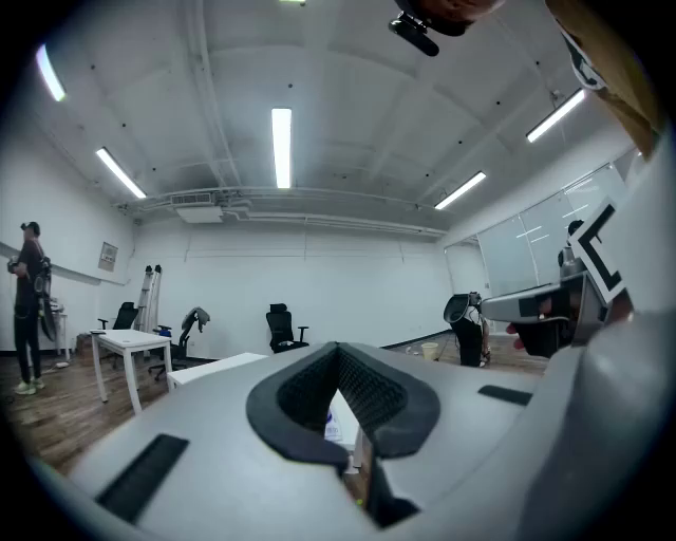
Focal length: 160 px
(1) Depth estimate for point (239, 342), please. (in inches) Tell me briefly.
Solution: Along the camera's viewing axis, point (239, 342) is 96.9 in out.
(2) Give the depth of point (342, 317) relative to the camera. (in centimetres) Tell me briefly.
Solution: From the viewpoint of this photo, point (342, 317) is 311.5 cm away.
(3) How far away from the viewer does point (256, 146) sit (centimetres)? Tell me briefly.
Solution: Seen from the camera, point (256, 146) lies at a depth of 204.1 cm.
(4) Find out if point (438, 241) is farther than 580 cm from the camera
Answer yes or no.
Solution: No
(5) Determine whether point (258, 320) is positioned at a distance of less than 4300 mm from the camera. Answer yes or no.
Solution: Yes
